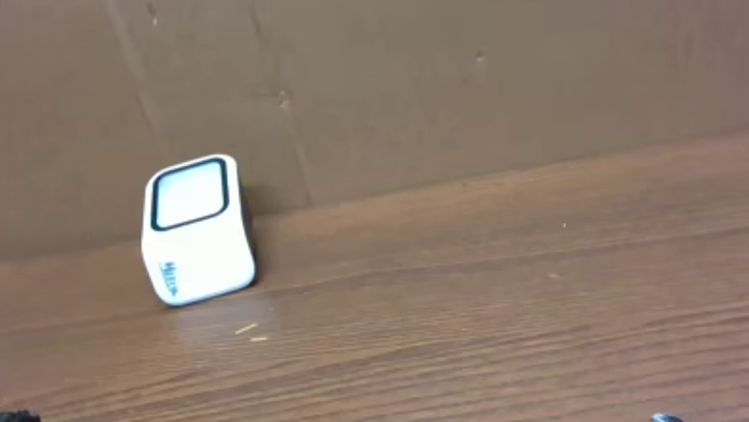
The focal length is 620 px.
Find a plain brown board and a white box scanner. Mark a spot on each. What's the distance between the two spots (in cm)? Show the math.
Plain brown board: pixel (520, 23), depth ≈ 55.7 cm
White box scanner: pixel (197, 251), depth ≈ 52.7 cm
Gap across the image ≈ 35.0 cm
Depth gap = 55.7 − 52.7 = 3.0 cm
Total distance = √(gap across the image² + depth gap²) = √(35.0² + 3.0²) = 35.1 cm
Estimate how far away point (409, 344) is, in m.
0.417
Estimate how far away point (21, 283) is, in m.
0.691
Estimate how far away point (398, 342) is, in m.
0.421
